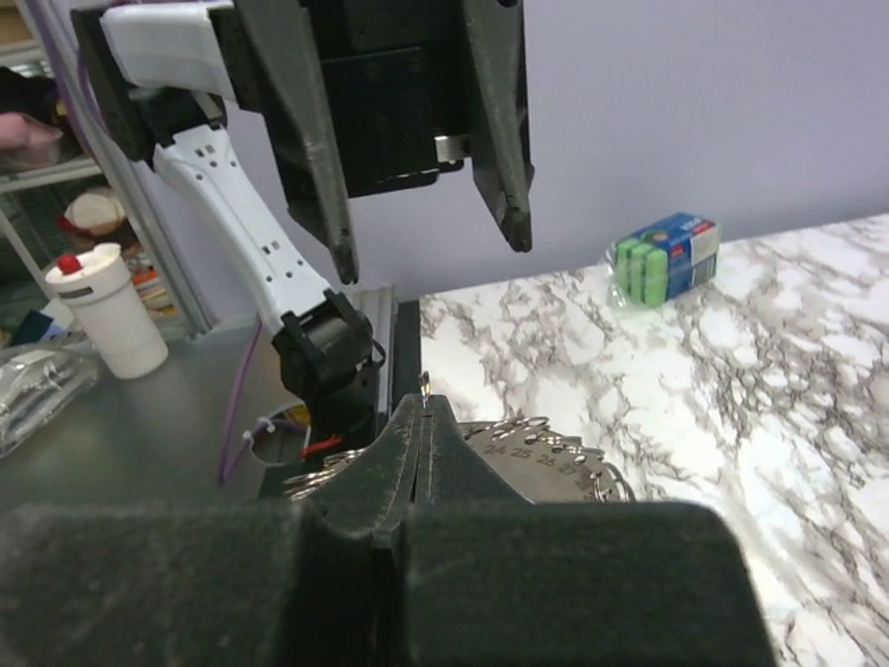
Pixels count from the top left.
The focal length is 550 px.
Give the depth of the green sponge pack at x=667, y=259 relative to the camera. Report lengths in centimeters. 64.9
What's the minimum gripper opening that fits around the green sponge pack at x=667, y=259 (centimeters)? 9.3
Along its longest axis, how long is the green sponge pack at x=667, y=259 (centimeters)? 14.0
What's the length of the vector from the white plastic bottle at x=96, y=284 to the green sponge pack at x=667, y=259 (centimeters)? 69.2
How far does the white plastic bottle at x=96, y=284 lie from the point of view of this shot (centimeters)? 66.0
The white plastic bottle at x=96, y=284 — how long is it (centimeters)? 17.2
